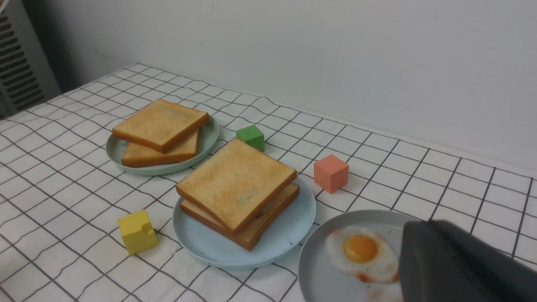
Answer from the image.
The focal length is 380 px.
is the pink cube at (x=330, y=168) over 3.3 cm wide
Yes

